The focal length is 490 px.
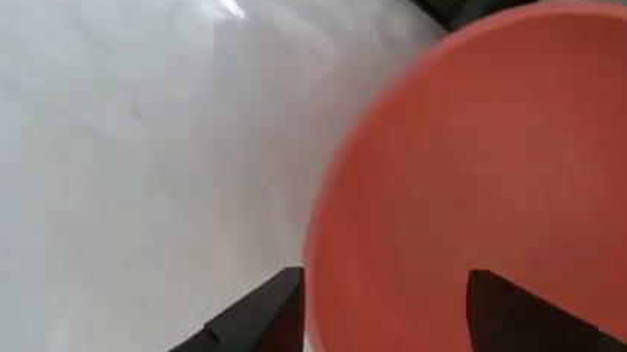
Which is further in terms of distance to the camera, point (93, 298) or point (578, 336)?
point (93, 298)

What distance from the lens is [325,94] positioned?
0.561 ft

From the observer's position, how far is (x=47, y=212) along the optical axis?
0.165m

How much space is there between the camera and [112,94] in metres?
0.161

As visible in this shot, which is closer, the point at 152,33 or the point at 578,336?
the point at 578,336

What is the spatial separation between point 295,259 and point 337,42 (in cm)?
7.8

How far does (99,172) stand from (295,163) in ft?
0.213

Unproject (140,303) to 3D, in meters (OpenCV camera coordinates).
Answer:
(-0.062, 0.046, 0.175)

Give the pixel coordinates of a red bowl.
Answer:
[560,190]

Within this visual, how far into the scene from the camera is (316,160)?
0.174 meters

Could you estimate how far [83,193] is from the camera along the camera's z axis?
165mm

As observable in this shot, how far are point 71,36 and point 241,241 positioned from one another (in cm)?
8.5

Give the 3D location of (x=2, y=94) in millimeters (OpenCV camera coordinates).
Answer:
(-96, -25, 156)

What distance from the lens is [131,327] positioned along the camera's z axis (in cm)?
17.6

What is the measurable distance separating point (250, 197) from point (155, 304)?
52mm

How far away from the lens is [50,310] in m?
0.170

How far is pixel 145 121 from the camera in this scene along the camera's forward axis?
0.539 ft
